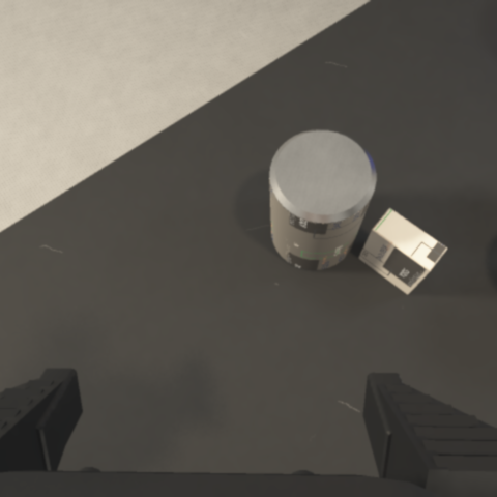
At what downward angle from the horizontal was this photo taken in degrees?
69°.
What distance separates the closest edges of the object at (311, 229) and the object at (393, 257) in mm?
10 mm.
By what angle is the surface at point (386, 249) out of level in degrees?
90°.
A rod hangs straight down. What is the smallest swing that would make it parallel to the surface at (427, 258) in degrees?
90°.
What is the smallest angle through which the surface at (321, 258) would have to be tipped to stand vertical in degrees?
0°.
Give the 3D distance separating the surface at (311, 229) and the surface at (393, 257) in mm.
81 mm.
